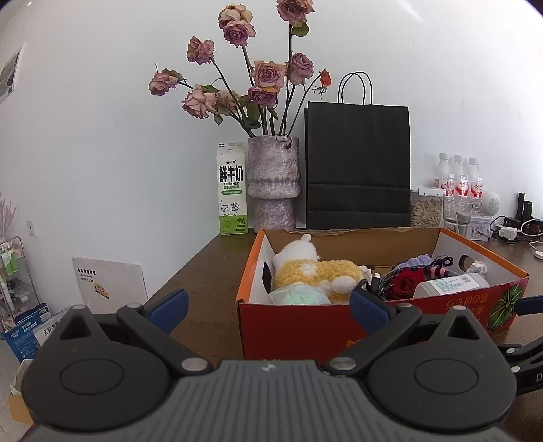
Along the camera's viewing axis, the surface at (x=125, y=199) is 76.5 centimeters out.
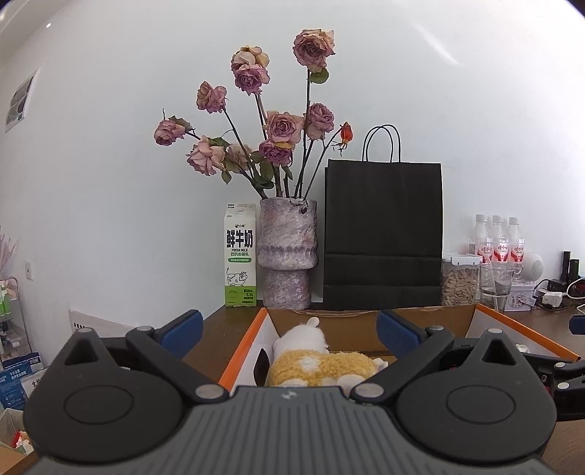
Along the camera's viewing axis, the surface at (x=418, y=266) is 51.9 centimeters out.
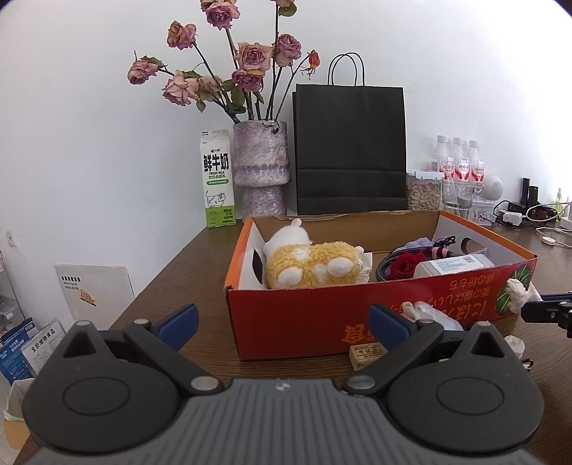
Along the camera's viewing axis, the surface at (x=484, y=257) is 21.2 centimeters out.
